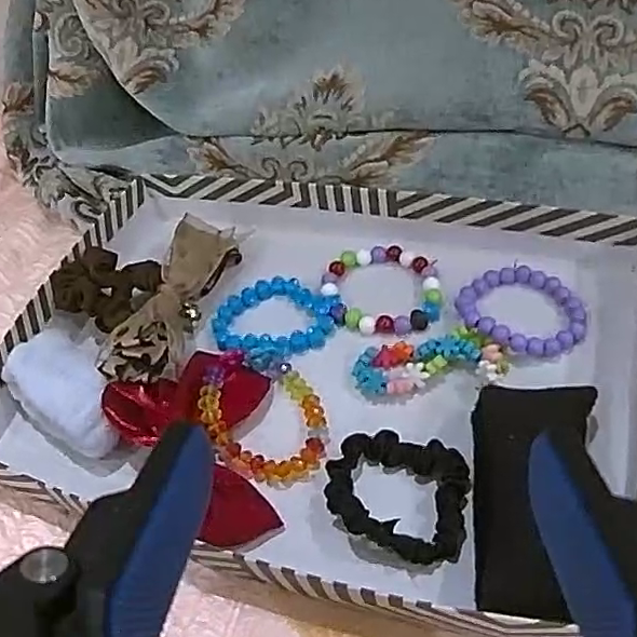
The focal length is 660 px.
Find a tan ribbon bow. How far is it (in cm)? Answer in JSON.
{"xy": [145, 348], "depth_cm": 30.7}
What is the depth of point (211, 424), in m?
0.30
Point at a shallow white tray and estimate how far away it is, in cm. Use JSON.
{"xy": [288, 231], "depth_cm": 41.2}
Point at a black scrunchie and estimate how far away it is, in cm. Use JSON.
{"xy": [433, 460], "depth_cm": 27.7}
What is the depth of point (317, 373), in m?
0.33
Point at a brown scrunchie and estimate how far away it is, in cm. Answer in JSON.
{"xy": [91, 284], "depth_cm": 35.5}
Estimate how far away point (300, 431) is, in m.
0.31
